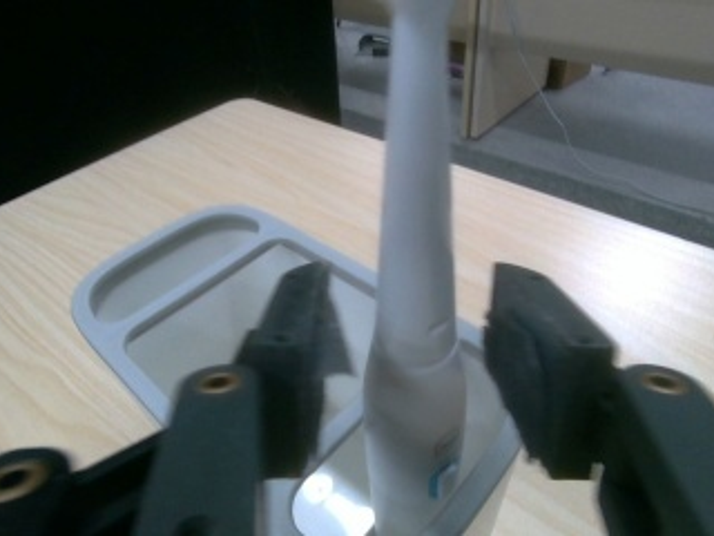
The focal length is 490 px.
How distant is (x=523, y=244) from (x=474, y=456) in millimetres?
240

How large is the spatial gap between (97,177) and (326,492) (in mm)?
443

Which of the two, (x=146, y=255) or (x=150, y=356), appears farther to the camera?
(x=146, y=255)

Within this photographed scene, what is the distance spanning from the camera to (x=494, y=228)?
0.34 metres

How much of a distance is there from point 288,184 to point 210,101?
69.6cm

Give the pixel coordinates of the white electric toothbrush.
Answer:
(413, 278)

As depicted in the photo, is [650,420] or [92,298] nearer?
[650,420]

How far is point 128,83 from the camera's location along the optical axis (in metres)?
0.85

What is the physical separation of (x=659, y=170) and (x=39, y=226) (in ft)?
5.44

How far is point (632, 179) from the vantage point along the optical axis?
4.837ft

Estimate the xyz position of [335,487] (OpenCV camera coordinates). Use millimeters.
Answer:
(-4, 45, 100)

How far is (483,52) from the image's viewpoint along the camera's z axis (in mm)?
1494

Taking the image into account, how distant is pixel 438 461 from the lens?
3.29 inches

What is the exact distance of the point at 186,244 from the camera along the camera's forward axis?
7.54 inches

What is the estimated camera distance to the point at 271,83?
112.4 cm

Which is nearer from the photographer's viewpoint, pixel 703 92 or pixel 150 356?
pixel 150 356

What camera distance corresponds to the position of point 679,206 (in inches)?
54.00

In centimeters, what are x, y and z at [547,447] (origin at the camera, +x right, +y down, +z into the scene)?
(2.9, 2.8, 7.4)
